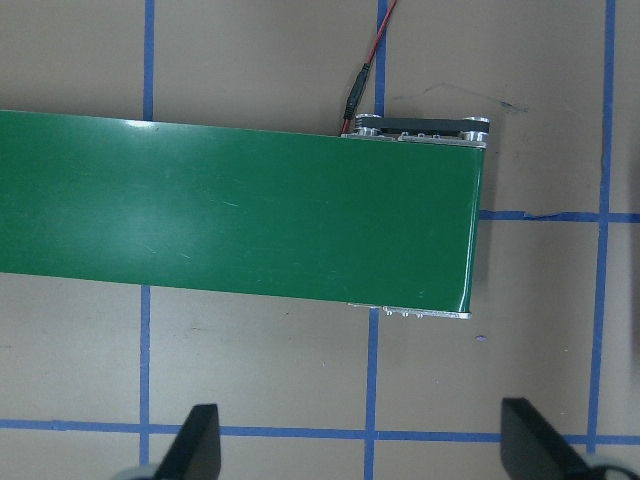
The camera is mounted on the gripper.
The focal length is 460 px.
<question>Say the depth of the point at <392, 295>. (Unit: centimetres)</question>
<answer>Approx. 41.9 cm.</answer>
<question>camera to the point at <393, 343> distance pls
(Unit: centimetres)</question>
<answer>Approx. 49.0 cm.</answer>
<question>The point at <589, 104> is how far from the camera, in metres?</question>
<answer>Approx. 0.476 m.</answer>
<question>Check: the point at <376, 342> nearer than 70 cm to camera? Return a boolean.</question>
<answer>True</answer>
